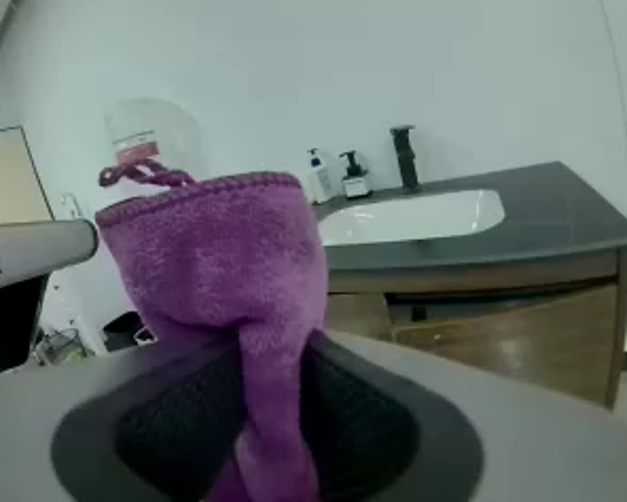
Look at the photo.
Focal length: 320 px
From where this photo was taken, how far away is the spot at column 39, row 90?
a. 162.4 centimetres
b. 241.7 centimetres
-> a
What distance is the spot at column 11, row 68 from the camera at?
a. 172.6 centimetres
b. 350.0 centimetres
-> a
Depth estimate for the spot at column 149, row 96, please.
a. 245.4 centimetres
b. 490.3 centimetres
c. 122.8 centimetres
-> c
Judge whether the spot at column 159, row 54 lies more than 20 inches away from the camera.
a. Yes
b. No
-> a
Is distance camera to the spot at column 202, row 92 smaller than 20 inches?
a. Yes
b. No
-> b
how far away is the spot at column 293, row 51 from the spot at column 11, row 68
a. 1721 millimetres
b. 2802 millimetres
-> b
